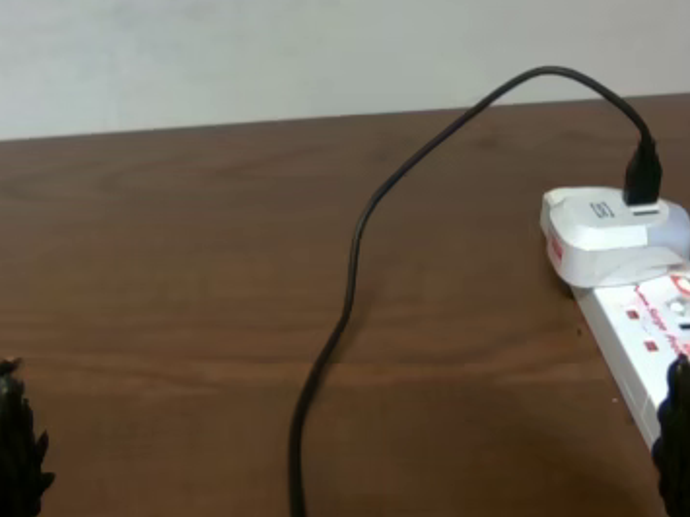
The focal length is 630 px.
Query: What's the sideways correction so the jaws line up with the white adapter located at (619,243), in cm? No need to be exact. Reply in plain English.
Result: The lateral move that lines the hand up with the white adapter located at (619,243) is 15 centimetres to the right.
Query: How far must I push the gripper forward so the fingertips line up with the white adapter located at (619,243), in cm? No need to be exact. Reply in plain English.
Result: The along-axis distance from the fingertips to the white adapter located at (619,243) works out to 22 centimetres.
